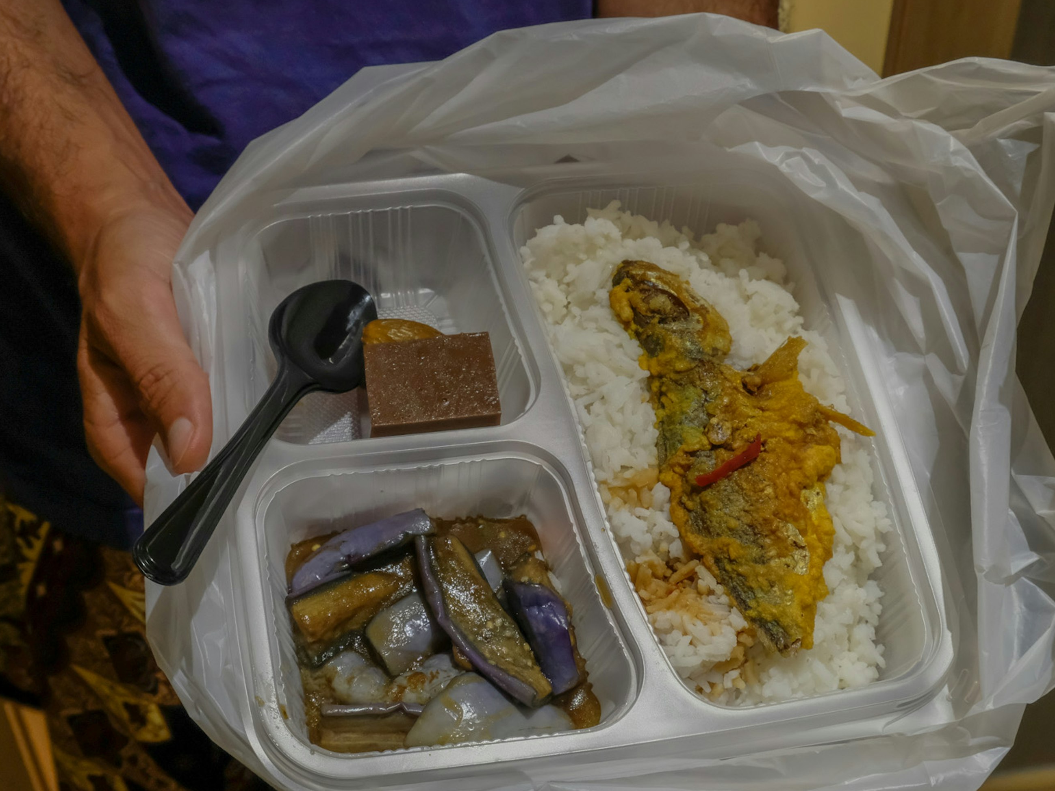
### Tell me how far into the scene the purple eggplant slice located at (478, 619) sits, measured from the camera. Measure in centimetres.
~40.4 cm.

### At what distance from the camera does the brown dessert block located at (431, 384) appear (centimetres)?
~42.6 cm.

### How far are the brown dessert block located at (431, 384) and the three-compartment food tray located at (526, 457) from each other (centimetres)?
~4.1 cm.

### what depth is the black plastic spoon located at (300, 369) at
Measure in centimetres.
~42.5 cm.

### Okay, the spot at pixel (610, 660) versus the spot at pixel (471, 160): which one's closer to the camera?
The spot at pixel (610, 660).

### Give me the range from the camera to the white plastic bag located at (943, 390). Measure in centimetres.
~44.1 cm.

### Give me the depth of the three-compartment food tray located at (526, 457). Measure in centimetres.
~42.9 cm.

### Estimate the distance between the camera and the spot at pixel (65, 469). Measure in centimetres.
~48.6 cm.

